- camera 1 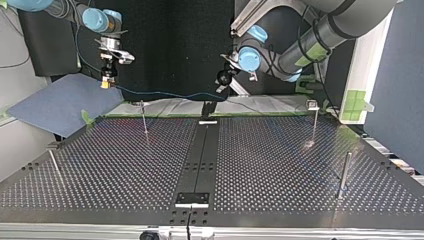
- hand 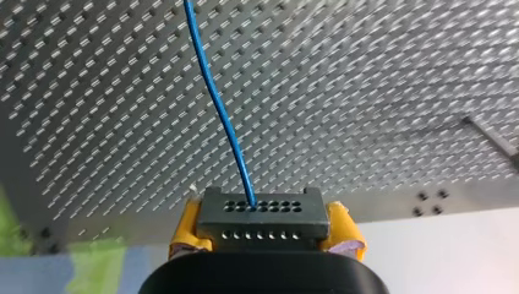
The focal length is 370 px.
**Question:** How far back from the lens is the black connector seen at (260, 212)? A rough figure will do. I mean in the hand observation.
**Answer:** 12 centimeters

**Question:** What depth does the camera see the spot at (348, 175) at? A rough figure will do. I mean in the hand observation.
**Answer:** 48 centimeters

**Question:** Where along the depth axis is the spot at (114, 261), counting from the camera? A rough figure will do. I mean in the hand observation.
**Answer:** 50 centimeters

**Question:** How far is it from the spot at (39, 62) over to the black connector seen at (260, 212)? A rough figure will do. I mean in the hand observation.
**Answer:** 33 centimeters

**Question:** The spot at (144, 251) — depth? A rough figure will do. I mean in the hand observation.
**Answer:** 55 centimeters

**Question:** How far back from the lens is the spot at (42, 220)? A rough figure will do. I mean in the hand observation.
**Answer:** 46 centimeters

